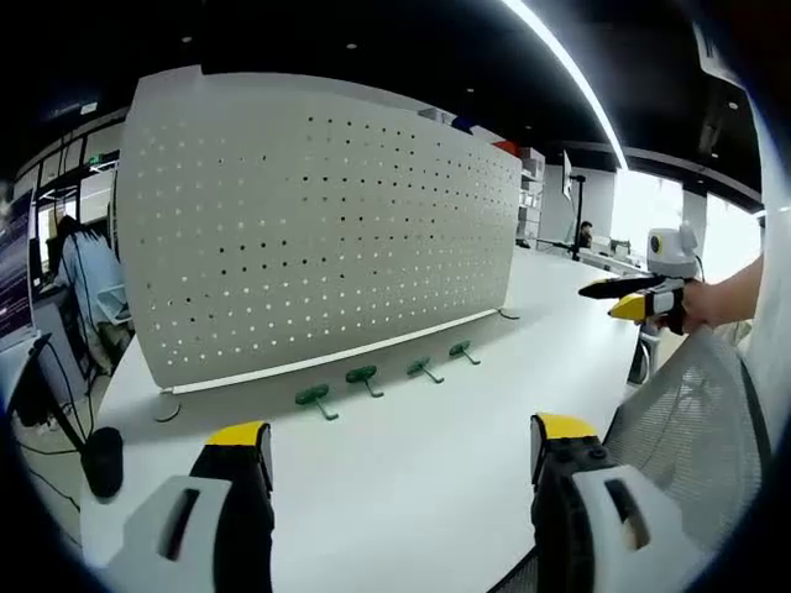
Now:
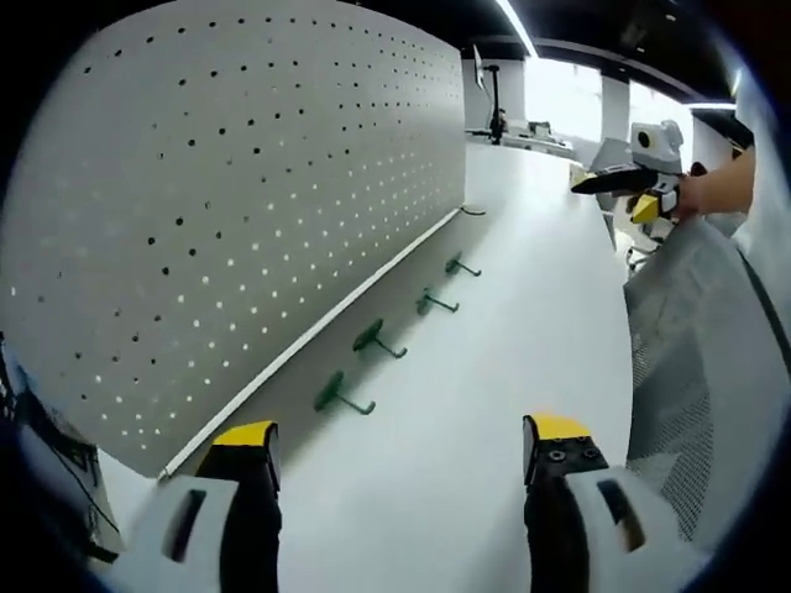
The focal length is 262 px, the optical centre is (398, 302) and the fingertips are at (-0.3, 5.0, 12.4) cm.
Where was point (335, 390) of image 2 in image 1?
[316, 397]
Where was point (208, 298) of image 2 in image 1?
[244, 302]
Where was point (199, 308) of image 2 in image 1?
[236, 305]
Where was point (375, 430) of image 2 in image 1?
[335, 435]
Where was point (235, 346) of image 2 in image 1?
[248, 342]
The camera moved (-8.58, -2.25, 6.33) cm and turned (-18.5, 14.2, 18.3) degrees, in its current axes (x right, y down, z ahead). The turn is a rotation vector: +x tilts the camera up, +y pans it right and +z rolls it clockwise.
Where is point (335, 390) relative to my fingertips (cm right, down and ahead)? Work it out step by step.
Match in image 1: (316, 397)
Lens distortion: small
Corrected for the turn = (316, 397) rotated by (18.5, -14.2, -18.3) degrees = (271, 346)
Shift in x = 271 − 335 = -64 px
Pixels from centre = 271 − 398 = -127 px
Depth = (focal length × move right − pixels from centre × move ahead) ÷ shift = (262 × (-8.58) − (-127) × 6.33) ÷ (-64) = (-2247.96 − (-803.91)) ÷ (-64) = -1444.05 ÷ (-64) = 22.6 cm
Right of the camera ≈ -5.8 cm
Down from the camera ≈ 8.1 cm
From the fingertips = (right, down, depth) − fingertips = (-5.8, 8.1, 22.6) − (-0.3, 5.0, 12.4) = (-5.5, 3.1, 10.2) cm
Between the fingers? no
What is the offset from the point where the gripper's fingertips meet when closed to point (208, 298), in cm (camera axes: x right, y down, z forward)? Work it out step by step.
Match in image 1: (244, 302)
Lens distortion: too large to triangulate
Depth by eye ≈ 16.9 cm
Right of the camera ≈ -15.2 cm
Down from the camera ≈ -0.3 cm
From the fingertips = (right, down, depth) − fingertips = (-15.2, -0.3, 16.9) − (-0.3, 5.0, 12.4) = (-14.9, -5.3, 4.5) cm
Between the fingers? no
